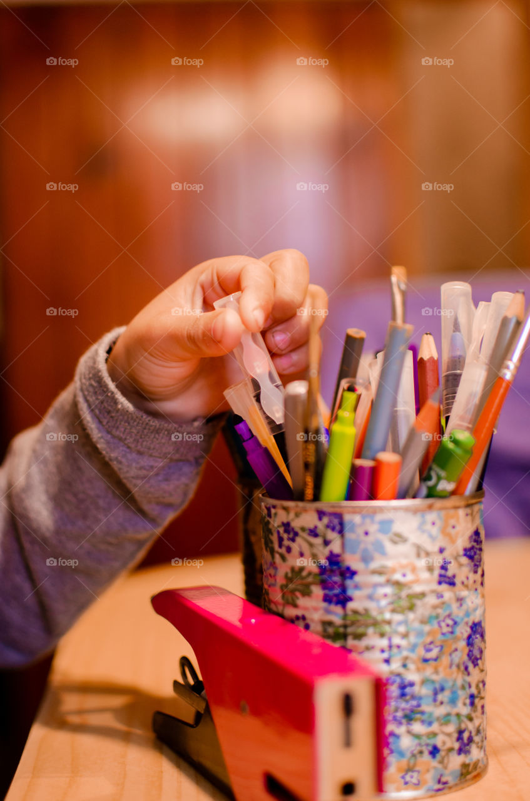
Q1. Work out how far the green marker at [340, 451] is from the camera's viewpoint.
[A] 13 inches
[B] 27 inches
A1. A

Q2. Work out how far the wooden pencil at [427, 388] is from the camera's viewpoint.
[A] 7 inches
[B] 15 inches
A2. B

Q3. Work out how far the gray pencil at [387, 389] is from the camera's viewpoint.
[A] 27 inches
[B] 107 inches
[C] 54 inches
[D] 13 inches
A3. D

Q4. Work out how far the colored pencil at [349, 359] is from the camera's viewpoint.
[A] 14 inches
[B] 9 inches
A4. A

Q5. Work out how far point [280, 606] is from the camera's viewpoint.
[A] 8 inches
[B] 15 inches
A5. B

Q6. Work out how far the clear plastic pen cap at [455, 337] is from the camera's viewpoint.
[A] 15 inches
[B] 8 inches
A6. A

